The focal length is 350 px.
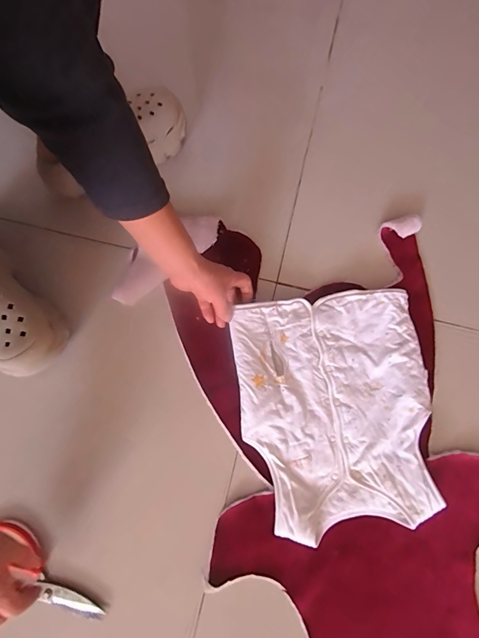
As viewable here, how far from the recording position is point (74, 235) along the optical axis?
1.935 feet

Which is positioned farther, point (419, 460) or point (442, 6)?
point (442, 6)

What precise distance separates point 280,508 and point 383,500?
14.4 cm

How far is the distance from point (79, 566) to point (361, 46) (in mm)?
1629

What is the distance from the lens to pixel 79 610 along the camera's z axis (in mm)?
458

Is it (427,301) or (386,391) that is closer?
(386,391)

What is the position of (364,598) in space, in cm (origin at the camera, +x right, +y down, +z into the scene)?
(16.5, 36.9, 46.2)

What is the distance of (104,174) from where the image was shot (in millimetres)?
331

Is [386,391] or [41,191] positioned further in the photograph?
[41,191]

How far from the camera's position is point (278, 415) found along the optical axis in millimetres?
500

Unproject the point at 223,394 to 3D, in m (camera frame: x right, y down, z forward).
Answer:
(-0.025, 0.114, 0.531)

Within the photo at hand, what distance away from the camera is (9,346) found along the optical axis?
472 mm

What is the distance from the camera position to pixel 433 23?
108.2cm

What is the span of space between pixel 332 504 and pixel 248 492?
11.7cm

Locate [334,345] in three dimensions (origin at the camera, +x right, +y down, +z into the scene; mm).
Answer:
(144, 41, 529)

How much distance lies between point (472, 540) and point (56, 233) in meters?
0.77

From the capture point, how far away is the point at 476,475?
0.49 meters

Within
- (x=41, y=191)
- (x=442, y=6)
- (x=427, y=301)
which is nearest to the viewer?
(x=427, y=301)

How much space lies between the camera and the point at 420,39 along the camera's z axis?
1.13 metres

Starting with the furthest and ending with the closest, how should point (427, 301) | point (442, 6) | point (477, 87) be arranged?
point (477, 87)
point (442, 6)
point (427, 301)

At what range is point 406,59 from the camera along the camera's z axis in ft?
3.93

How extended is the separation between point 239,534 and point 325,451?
16.4 centimetres

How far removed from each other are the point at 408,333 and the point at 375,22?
3.899 feet
